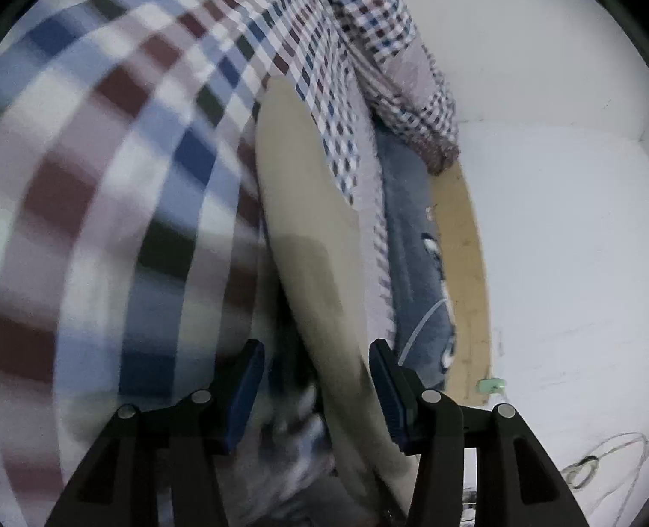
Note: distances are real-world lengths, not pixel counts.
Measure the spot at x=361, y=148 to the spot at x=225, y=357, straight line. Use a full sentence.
In the real scene, the spot at x=361, y=148 and the spot at x=225, y=357 are separated by 0.590 metres, point to point.
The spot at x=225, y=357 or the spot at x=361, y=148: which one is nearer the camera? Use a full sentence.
Weighing the spot at x=225, y=357 against the spot at x=361, y=148 for camera distance, the nearer is the spot at x=225, y=357.
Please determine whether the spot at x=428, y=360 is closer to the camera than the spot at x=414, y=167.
Yep
